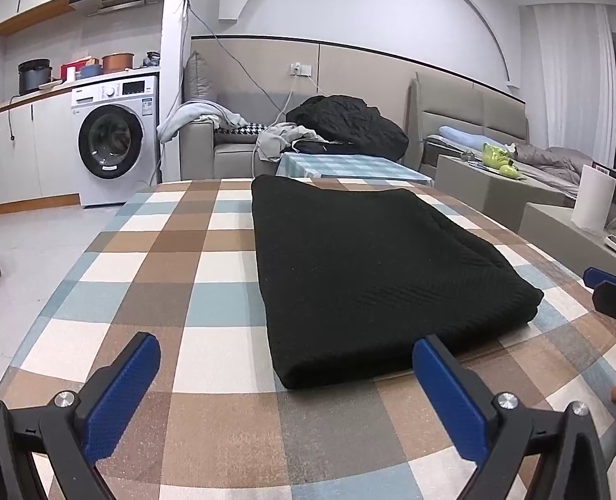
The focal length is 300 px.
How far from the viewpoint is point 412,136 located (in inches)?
129.52

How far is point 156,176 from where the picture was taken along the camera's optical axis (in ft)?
6.604

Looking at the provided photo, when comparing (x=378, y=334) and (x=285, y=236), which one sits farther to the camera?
(x=285, y=236)

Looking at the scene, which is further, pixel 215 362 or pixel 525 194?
pixel 525 194

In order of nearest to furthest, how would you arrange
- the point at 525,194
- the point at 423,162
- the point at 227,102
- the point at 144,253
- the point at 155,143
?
the point at 144,253 < the point at 525,194 < the point at 155,143 < the point at 227,102 < the point at 423,162

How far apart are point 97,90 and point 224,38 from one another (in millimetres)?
1323

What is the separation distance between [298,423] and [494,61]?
489.1 cm

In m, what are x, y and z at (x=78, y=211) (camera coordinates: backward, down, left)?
(-1.871, -0.311, 1.813)

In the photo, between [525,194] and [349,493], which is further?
[525,194]

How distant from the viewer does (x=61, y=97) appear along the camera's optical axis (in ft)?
4.961

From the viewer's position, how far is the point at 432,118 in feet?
10.508

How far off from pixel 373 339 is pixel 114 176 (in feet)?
7.390

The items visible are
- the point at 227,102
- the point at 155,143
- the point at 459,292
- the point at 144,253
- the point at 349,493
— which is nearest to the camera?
the point at 349,493

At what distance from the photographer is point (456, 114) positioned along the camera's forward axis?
129.22 inches

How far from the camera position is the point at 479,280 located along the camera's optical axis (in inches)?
12.11

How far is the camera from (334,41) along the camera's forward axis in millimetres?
2595

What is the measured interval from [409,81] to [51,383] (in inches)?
150.38

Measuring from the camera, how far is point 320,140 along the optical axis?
1913 millimetres

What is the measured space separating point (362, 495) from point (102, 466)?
0.534 ft

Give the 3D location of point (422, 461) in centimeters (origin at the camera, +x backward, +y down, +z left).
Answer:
(-15.2, 13.9, -7.8)

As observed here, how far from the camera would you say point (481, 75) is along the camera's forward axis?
3152mm

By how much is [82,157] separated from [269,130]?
4.730ft

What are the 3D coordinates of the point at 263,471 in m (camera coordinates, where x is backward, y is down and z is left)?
(-0.145, 0.135, 0.024)
